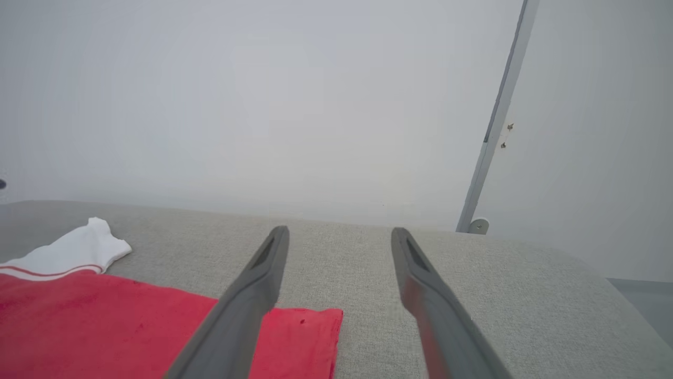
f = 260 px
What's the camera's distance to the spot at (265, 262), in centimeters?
8.4
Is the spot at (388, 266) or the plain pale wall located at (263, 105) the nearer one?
spot at (388, 266)
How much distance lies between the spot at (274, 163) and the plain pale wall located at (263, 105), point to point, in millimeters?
117
